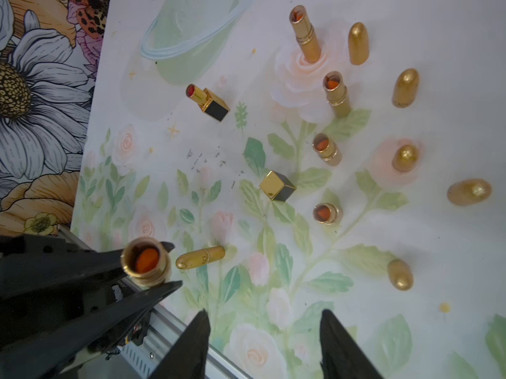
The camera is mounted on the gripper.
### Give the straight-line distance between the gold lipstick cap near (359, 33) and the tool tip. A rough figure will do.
24 centimetres

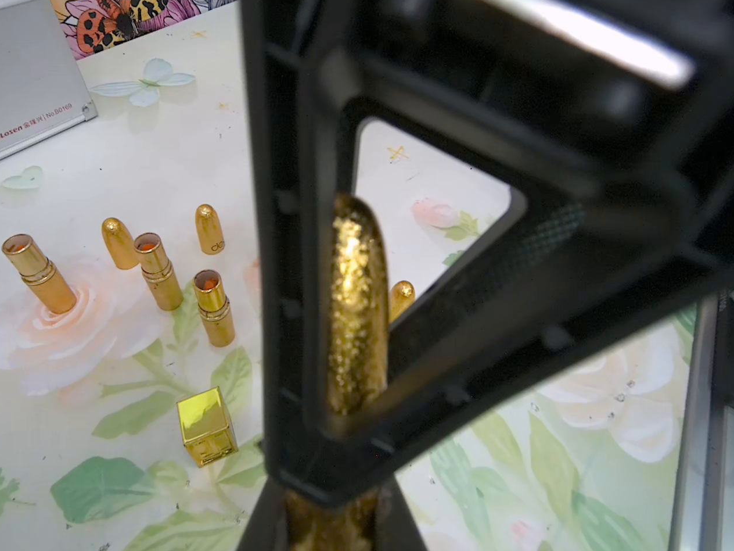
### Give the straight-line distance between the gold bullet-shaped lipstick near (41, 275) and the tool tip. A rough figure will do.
26 centimetres

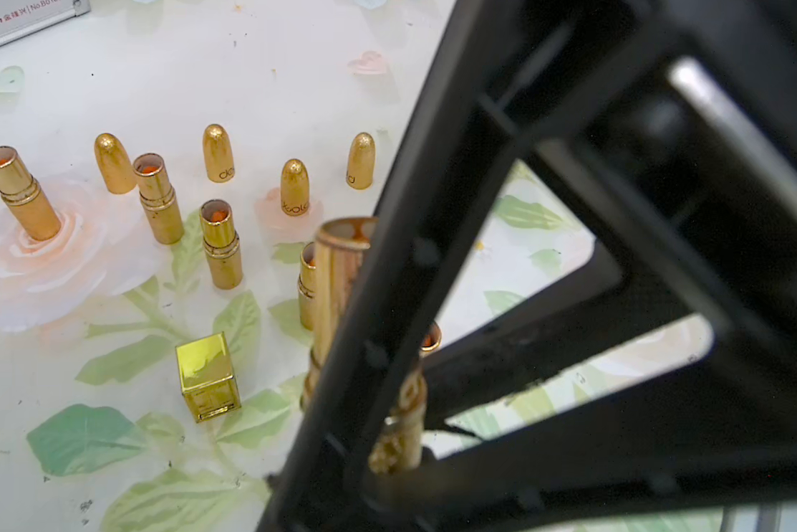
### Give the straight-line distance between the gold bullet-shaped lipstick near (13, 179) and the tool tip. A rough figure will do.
27 centimetres

